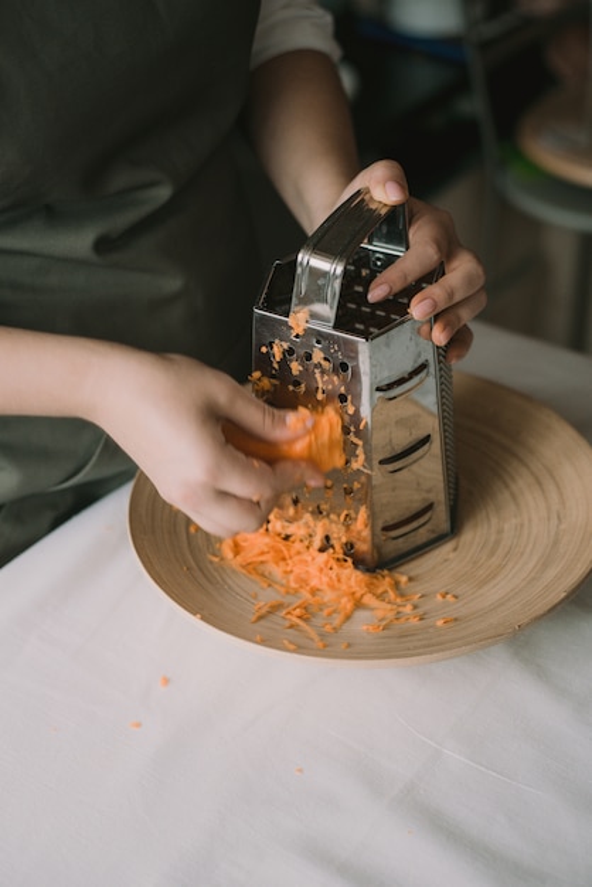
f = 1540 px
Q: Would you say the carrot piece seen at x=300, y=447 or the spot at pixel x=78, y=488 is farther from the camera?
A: spot at pixel x=78, y=488
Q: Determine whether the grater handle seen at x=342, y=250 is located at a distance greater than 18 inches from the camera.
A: Yes
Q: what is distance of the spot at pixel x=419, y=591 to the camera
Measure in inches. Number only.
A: 38.2
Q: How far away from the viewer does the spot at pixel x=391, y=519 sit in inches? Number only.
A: 39.2
